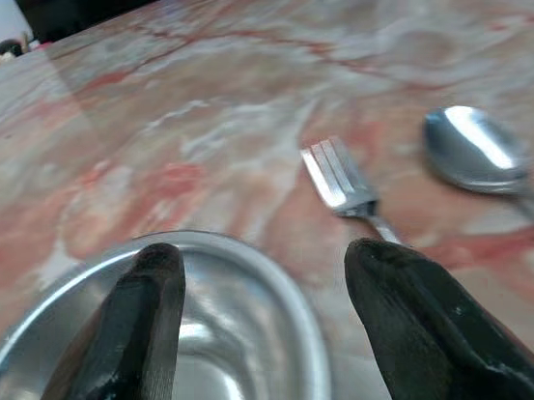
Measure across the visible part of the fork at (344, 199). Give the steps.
Actual span ~ 2.5 cm
Opposite edges: (330, 208), (368, 184)
Apparent span = sqrt((368 - 330)**2 + (208 - 184)**2) = 45 px
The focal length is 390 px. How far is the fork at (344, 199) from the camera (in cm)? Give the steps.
Distance from the camera = focal length * actual span / apparent span = 390 * 2.5 / 45 = 21.7 cm
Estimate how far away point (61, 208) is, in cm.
29.1
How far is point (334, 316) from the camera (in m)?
0.159
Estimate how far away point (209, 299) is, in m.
0.148
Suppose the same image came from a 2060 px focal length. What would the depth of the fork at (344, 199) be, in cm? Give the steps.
Distance from the camera = focal length * actual span / apparent span = 2060 * 2.5 / 45 = 114.4 cm
